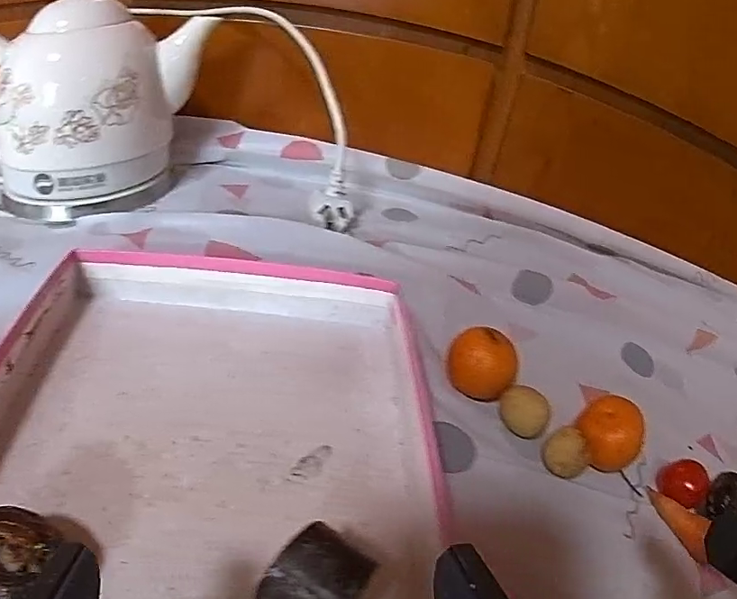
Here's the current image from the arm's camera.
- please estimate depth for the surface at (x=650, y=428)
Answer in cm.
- About 32.2 cm
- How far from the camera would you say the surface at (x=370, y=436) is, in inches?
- About 9.7 in
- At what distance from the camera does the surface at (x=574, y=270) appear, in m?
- About 0.464 m
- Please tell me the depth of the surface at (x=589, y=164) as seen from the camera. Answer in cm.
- About 50.8 cm
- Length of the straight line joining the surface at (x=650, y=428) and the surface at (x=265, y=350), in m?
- About 0.249 m
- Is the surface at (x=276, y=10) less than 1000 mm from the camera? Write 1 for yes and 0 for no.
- 1
